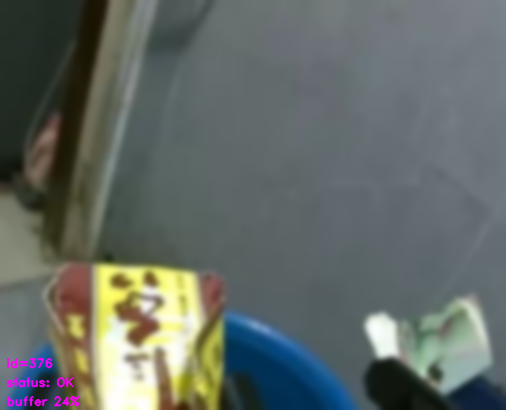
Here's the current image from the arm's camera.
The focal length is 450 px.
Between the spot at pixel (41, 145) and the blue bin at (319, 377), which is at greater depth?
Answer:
the spot at pixel (41, 145)
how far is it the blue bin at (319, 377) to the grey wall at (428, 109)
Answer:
373 mm
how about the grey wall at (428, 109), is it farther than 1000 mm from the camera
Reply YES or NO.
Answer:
NO
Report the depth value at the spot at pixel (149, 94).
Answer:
818 mm
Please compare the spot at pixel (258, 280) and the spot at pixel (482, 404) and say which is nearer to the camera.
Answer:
the spot at pixel (482, 404)
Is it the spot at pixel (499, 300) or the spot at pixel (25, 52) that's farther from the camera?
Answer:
the spot at pixel (25, 52)
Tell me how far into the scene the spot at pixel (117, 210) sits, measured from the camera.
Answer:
929 mm
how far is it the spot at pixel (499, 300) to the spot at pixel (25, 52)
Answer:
1072 mm
